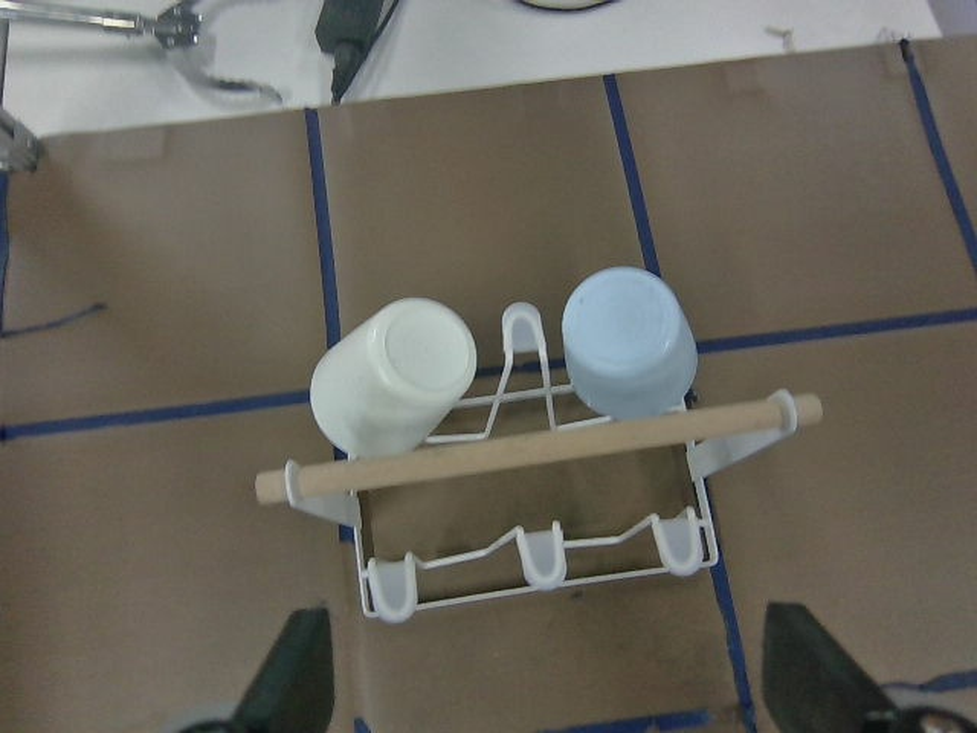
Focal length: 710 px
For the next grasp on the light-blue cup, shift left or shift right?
right
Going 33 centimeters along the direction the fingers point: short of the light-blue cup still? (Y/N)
N
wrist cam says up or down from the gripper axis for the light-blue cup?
up
